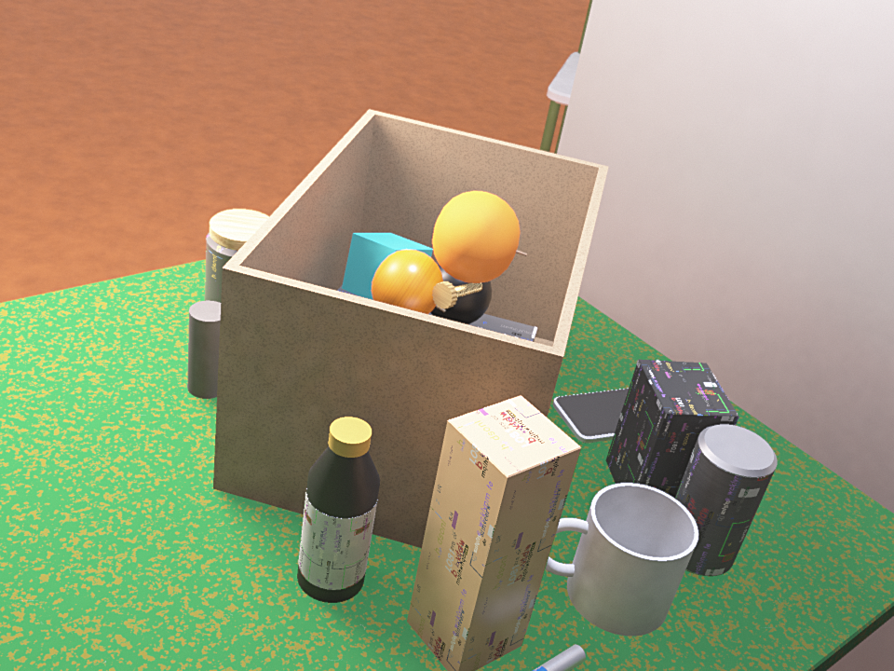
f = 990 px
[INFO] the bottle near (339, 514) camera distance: 72.1 centimetres
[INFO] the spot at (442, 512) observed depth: 69.1 centimetres
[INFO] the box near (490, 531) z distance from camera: 65.0 centimetres
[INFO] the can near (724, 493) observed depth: 80.8 centimetres
